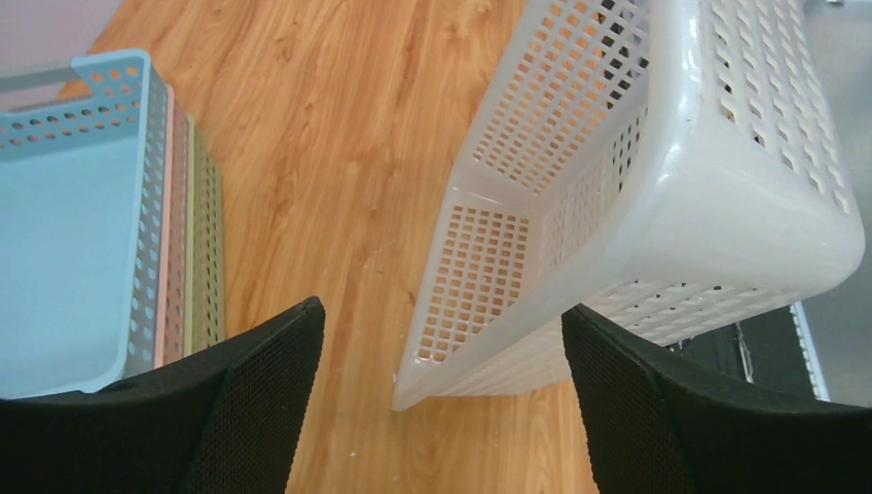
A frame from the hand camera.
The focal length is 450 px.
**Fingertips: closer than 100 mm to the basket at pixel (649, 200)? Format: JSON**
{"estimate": true}

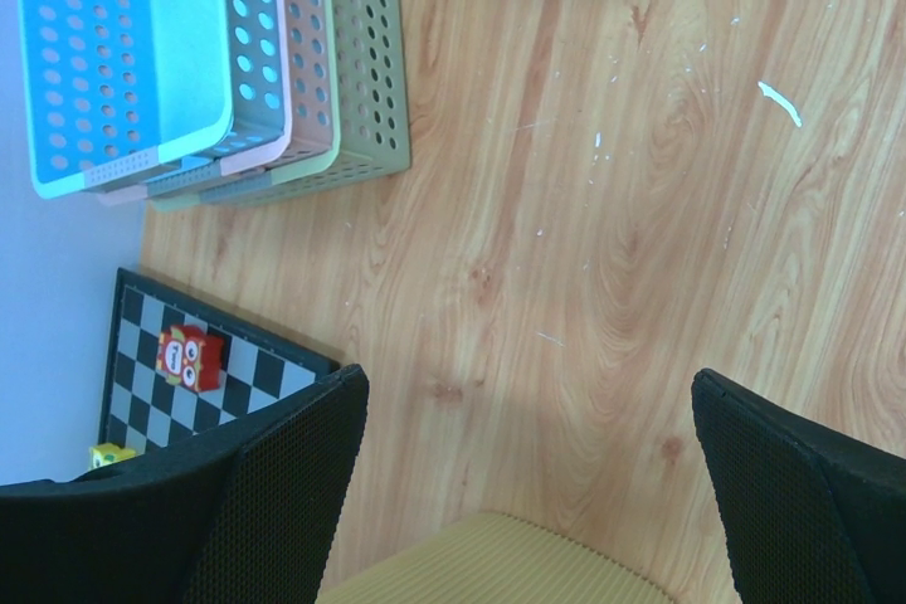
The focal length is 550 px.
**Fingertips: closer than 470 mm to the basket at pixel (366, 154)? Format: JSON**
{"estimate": true}

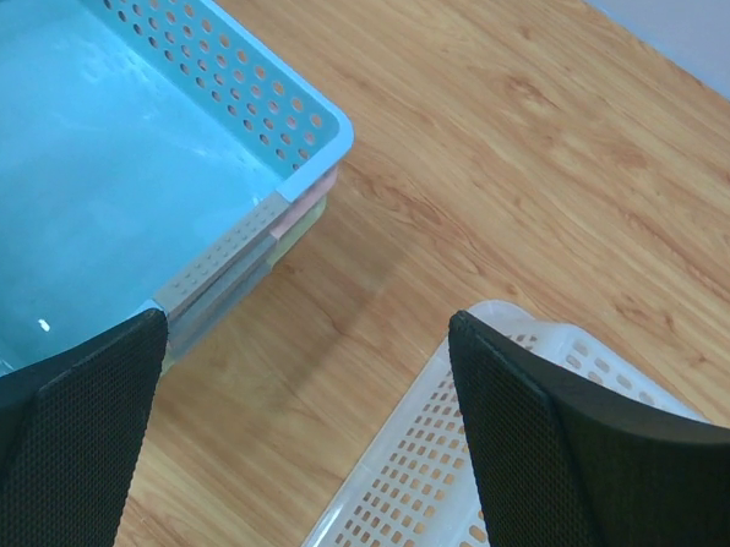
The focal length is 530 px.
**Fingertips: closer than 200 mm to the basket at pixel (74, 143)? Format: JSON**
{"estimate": false}

